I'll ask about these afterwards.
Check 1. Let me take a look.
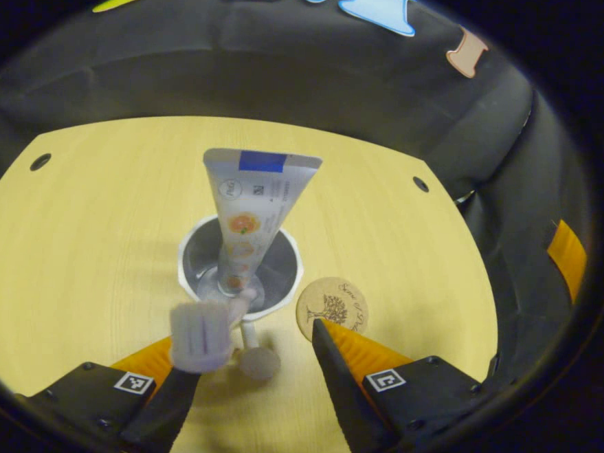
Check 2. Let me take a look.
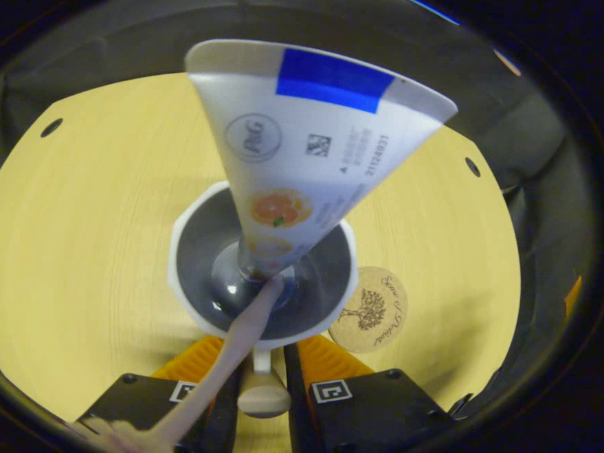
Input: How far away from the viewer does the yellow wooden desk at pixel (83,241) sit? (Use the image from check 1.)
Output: 17.7cm, roughly.
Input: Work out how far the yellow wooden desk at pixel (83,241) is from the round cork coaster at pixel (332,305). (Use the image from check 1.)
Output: ~33.8cm
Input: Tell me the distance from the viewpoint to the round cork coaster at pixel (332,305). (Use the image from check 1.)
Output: I'd estimate 25.1cm.
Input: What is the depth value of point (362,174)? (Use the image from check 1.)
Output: It's 45.6cm away.
